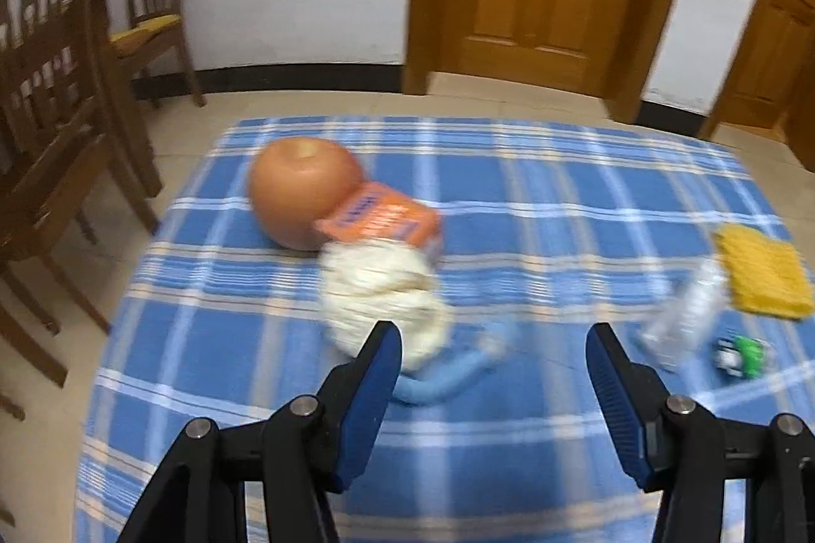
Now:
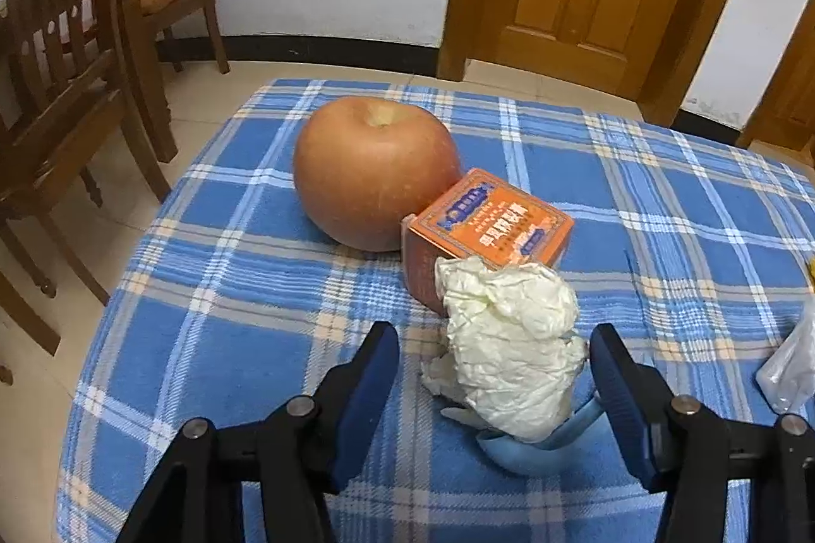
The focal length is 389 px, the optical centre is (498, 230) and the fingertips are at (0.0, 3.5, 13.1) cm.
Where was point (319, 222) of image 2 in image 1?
[270, 233]
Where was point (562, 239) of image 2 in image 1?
[430, 228]
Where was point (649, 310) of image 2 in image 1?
[527, 282]
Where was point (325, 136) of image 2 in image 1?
[265, 169]
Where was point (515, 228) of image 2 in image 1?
[392, 222]
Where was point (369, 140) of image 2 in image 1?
[293, 170]
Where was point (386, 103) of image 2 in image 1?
[308, 140]
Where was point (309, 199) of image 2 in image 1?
[262, 217]
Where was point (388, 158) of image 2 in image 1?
[307, 181]
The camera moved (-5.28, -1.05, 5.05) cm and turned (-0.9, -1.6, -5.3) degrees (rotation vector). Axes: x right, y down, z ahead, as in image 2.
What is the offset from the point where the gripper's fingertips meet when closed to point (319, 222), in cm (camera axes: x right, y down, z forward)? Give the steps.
Match in image 1: (270, 233)
Lens distortion: too large to triangulate
Depth by eye ~ 15.1 cm
Right of the camera ~ -7.5 cm
Down from the camera ~ -0.3 cm
Offset = (right, down, depth) - fingertips = (-7.5, -0.3, 15.1) - (0.0, 3.5, 13.1) = (-7.5, -3.8, 2.0) cm
Would the fingertips close on that exact spot? no
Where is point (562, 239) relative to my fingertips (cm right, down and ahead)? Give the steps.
Match in image 1: (430, 228)
Lens distortion: small
Without the rotation = (430, 228) rotated by (0.9, 1.6, 5.3) degrees = (442, 216)
Shift in x = 442 - 562 = -120 px
Pixels from centre = 442 - 498 = -56 px
Depth = (focal length * move right - pixels from centre * move ahead) / shift = (389 * (-5.28) - (-56) * 5.05) / (-120) = (-2053.92 - (-282.8)) / (-120) = -1771.12 / (-120) = 14.8 cm
Right of the camera = (x - centre x) * depth / focal length = (562 - 498) * 14.8 / 389 = 2.4 cm
Down from the camera = (y - centre y) * depth / focal length = (239 - 230) * 14.8 / 389 = 0.3 cm
Offset = (right, down, depth) - fingertips = (2.4, 0.3, 14.8) - (0.0, 3.5, 13.1) = (2.4, -3.2, 1.7) cm
Would the fingertips close on that exact spot? no
